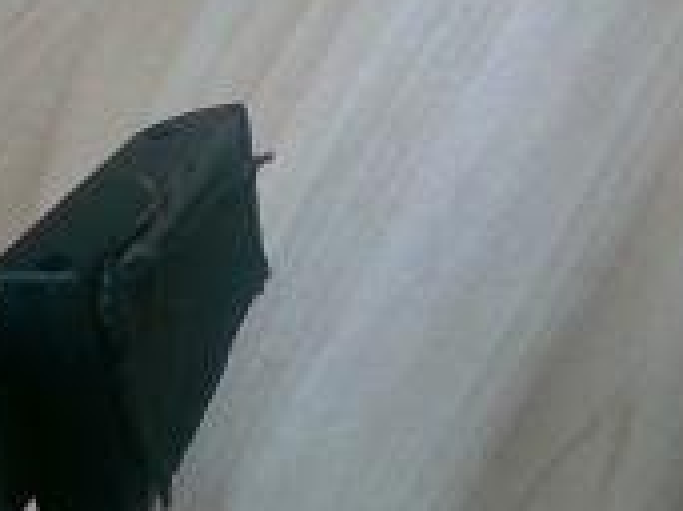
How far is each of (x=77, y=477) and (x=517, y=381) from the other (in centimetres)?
7.6

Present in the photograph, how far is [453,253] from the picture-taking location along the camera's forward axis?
15.1 centimetres

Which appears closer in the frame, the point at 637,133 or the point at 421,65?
the point at 637,133

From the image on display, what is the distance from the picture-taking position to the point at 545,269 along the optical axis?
0.144 meters

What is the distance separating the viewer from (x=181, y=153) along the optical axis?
9.8cm

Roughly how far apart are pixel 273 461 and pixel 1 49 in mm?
116

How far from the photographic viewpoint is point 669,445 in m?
0.128

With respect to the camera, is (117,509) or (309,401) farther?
(309,401)

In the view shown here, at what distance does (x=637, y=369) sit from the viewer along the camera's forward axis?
133 millimetres

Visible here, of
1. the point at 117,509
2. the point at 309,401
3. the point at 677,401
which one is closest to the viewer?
the point at 117,509

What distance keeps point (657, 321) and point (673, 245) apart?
13 millimetres

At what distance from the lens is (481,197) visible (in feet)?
0.498

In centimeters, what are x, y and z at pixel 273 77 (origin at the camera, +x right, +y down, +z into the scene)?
(-1.3, -3.6, 17.7)

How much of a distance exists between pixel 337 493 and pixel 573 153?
0.226 feet

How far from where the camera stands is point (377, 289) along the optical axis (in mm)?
154

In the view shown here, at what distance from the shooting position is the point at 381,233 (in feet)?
0.514

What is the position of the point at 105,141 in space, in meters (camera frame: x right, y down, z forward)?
(-0.047, -0.024, 0.186)

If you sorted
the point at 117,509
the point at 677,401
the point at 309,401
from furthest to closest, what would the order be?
1. the point at 309,401
2. the point at 677,401
3. the point at 117,509

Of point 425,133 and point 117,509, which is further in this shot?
point 425,133

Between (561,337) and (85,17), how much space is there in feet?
0.421

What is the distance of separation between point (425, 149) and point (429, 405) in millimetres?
46

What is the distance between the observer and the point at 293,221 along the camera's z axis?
16.4 centimetres

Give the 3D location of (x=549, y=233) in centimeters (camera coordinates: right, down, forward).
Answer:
(3.6, -0.4, 14.5)
